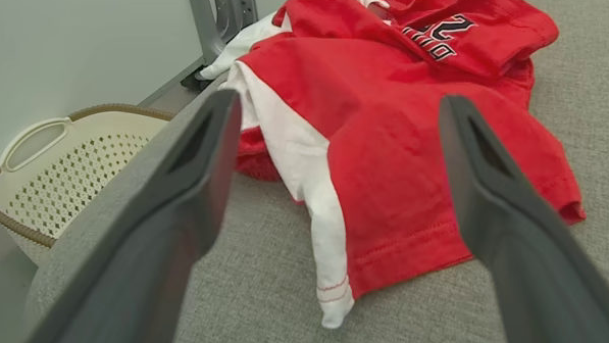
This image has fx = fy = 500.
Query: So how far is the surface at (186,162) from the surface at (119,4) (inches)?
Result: around 30.6 in
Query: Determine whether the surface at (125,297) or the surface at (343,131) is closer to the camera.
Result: the surface at (125,297)
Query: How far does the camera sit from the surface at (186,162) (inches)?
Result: around 3.4 in
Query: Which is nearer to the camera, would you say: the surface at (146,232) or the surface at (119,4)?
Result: the surface at (146,232)
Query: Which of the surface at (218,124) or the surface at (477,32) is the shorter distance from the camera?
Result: the surface at (218,124)
